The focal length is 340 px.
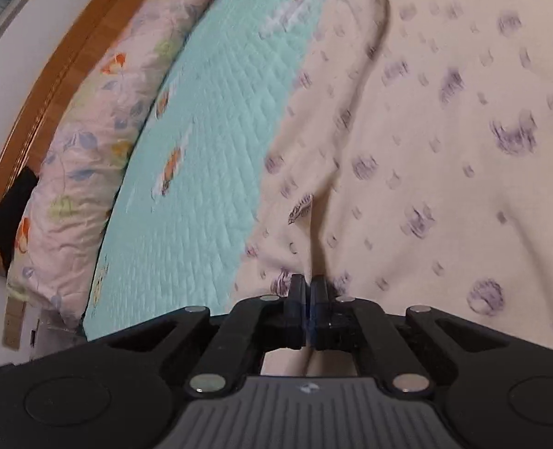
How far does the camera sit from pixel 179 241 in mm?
358

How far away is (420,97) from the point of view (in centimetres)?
14.4

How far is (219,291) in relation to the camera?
250 mm

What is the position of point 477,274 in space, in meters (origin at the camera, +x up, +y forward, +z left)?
(-0.018, 0.099, -0.065)

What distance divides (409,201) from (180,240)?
27.2cm

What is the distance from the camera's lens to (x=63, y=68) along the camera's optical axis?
119.5cm

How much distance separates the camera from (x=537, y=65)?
9.4 cm

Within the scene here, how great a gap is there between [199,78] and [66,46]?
1.157 m

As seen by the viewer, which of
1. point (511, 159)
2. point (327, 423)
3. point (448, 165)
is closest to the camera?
point (327, 423)

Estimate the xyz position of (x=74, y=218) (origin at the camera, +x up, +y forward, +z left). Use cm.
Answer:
(0.7, 74.9, 50.2)

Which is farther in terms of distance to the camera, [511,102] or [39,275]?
[39,275]

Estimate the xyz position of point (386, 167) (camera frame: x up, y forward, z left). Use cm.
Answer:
(2.6, 14.9, -5.0)

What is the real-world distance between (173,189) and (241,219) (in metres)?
0.217

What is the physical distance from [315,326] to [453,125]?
97 millimetres

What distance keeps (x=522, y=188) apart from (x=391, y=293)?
6.3cm

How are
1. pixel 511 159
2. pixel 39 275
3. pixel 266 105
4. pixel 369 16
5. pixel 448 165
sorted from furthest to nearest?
pixel 39 275, pixel 266 105, pixel 369 16, pixel 448 165, pixel 511 159

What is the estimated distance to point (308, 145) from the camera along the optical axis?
0.195 m

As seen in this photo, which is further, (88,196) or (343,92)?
(88,196)

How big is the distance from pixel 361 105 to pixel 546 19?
0.359 ft

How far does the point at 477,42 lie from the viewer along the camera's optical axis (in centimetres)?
12.2

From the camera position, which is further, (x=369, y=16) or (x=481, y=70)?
(x=369, y=16)

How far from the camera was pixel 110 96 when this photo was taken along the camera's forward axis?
2.708 feet

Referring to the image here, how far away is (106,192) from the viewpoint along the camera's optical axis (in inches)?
31.74
